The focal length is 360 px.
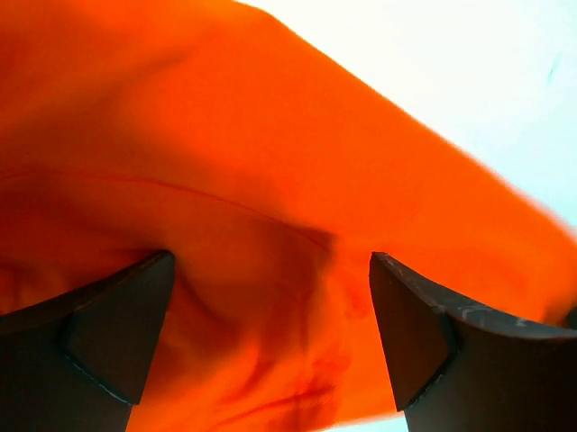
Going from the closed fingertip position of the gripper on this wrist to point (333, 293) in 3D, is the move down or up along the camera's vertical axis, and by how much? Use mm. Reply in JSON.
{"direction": "down", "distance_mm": 21}

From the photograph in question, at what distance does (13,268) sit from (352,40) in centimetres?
15.9

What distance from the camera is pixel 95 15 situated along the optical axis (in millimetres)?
108

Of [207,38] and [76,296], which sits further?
[207,38]

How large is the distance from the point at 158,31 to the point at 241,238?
0.084 m

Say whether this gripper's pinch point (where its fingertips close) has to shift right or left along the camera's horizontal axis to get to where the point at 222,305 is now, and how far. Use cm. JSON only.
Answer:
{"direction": "left", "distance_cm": 2.1}

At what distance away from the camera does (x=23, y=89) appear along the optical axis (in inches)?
4.21

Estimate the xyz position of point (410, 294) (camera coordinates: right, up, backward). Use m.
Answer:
(0.036, -0.021, -0.099)

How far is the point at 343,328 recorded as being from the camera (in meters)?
0.187

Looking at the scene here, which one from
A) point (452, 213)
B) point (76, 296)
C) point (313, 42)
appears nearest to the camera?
point (76, 296)

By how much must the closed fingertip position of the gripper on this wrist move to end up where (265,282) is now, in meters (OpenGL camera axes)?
(-0.002, -0.013, -0.016)

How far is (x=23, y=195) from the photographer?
0.118m

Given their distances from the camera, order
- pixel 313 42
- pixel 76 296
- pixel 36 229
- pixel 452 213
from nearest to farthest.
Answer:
pixel 76 296 < pixel 36 229 < pixel 313 42 < pixel 452 213

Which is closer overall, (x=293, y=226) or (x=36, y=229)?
(x=36, y=229)

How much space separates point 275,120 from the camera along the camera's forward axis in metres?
0.145

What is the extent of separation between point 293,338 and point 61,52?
148mm

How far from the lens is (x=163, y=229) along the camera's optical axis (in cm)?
14.0

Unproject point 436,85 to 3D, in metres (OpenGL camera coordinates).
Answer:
(0.081, 0.070, -0.184)

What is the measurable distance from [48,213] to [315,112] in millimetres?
110

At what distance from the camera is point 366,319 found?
19.5 cm

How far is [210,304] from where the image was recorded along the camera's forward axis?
15.8 cm

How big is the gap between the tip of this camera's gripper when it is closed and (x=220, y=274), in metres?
0.024

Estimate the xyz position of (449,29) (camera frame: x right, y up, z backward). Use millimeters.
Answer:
(84, 95, -174)

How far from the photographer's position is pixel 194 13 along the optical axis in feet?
0.395

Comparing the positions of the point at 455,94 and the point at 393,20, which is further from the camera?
the point at 455,94

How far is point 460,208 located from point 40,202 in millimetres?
217

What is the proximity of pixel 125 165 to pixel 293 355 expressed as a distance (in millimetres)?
118
